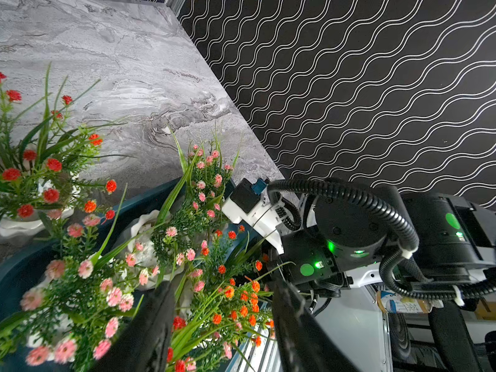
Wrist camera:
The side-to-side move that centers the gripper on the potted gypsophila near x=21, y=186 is 16 cm left.
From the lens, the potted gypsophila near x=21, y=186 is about 16 cm away.
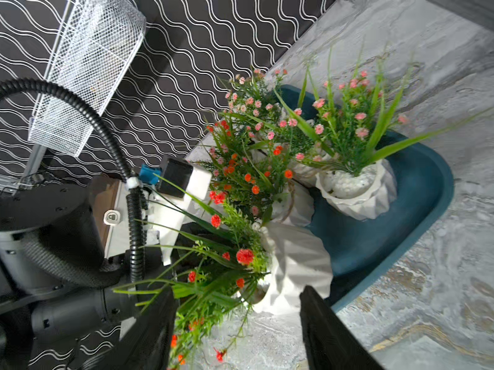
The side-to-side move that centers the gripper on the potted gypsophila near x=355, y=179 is 15 cm right.
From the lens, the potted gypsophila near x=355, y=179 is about 28 cm away.
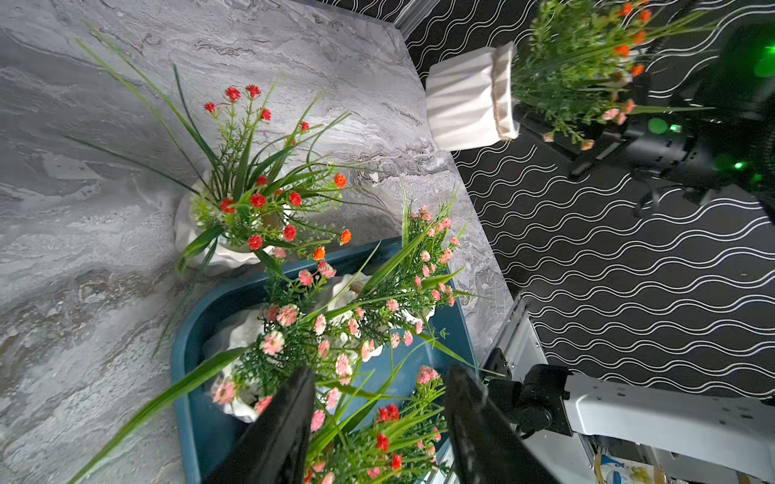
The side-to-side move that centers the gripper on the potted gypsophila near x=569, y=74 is 17 cm right.
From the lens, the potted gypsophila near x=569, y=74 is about 24 cm away.
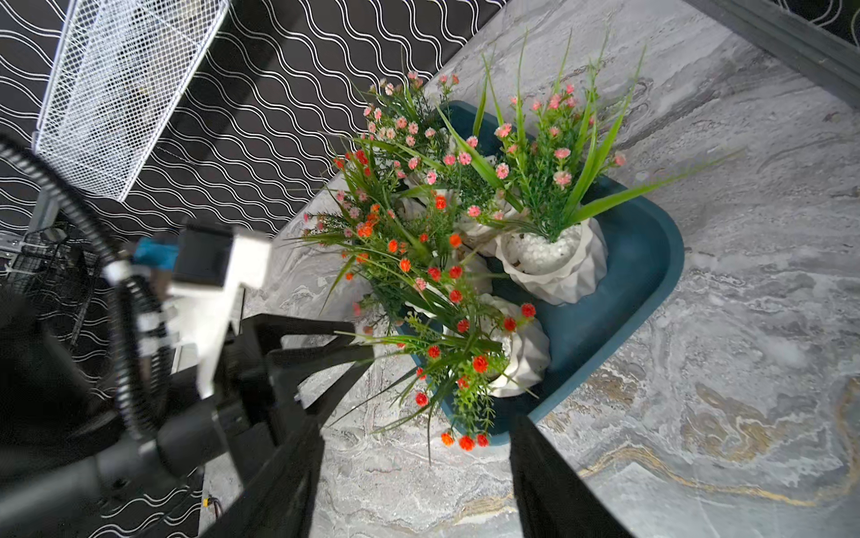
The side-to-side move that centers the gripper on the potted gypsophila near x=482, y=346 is 5 cm right.
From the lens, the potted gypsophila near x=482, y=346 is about 23 cm away.
